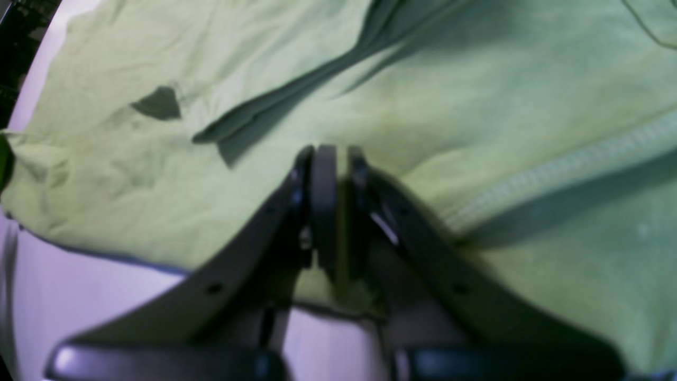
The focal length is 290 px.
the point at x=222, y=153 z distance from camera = 0.15 m
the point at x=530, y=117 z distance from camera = 0.10 m
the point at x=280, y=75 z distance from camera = 0.14 m
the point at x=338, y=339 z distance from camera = 0.11 m
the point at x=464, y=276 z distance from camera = 0.06 m
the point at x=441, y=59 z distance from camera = 0.12 m
